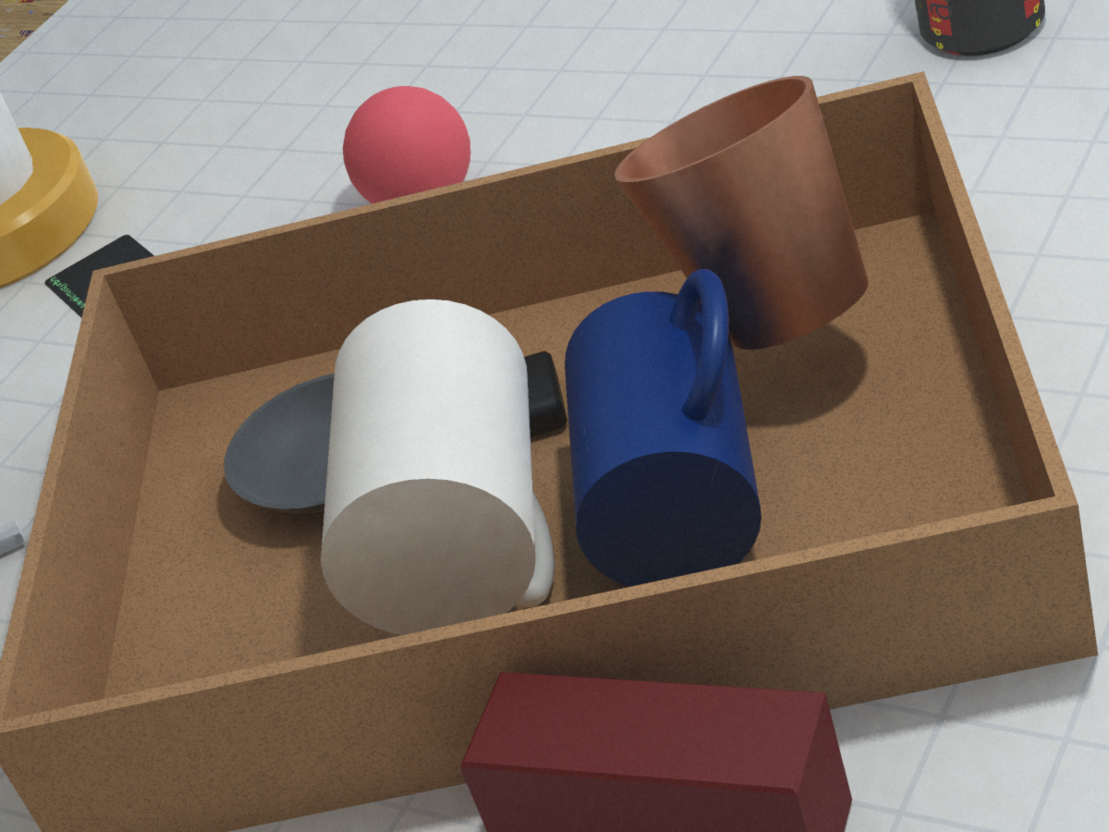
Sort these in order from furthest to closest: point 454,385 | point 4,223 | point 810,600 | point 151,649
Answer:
1. point 4,223
2. point 151,649
3. point 454,385
4. point 810,600

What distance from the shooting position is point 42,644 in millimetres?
823

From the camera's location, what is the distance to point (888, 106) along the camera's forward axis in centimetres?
95.4

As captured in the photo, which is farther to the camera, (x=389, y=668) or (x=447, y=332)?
(x=447, y=332)

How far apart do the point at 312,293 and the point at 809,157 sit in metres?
0.274

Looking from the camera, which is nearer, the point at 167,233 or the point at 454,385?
the point at 454,385

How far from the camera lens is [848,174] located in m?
0.976

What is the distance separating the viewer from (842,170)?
38.37 inches

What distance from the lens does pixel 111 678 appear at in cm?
88.4

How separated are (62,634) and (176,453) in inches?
6.54

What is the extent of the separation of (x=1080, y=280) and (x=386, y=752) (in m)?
0.378

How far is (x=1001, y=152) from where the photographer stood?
40.13 inches

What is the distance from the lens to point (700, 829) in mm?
702

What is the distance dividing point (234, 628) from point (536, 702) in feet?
0.666

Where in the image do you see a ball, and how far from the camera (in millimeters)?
(405, 144), 1064 millimeters

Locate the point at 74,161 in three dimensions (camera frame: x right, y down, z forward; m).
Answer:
(-0.270, -0.143, 1.182)

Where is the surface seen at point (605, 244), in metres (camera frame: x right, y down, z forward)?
(0.024, -0.081, 0.995)

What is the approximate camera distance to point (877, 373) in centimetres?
91.0
